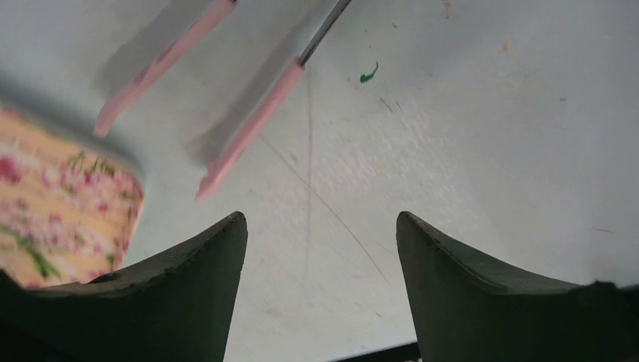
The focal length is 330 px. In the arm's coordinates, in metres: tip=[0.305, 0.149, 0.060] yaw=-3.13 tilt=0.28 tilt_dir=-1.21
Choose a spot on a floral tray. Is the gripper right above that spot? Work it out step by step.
Floral tray: pixel (71, 196)
Spot straight below the gripper: (329, 159)
Error right in the image ≈ -0.175 m
Error up in the image ≈ -0.030 m
Image right, in the arm's axes = (cos(yaw), sin(yaw)) = (cos(-3.13), sin(-3.13)) = (-1.000, -0.012)
Image up, in the arm's axes = (-sin(yaw), cos(yaw)) = (0.012, -1.000)
Move = error right * image right + error up * image up = -0.175 * (-1.000, -0.012) + (-0.030) * (0.012, -1.000) = (0.175, 0.032) m
Target = tip + move = (0.305, 0.149) + (0.175, 0.032) = (0.480, 0.181) m
Length of the move = sqrt(0.175^2 + 0.032^2) = 0.178 m
Lined up (within 0.02 m)? 0.178 >= 0.02, so no
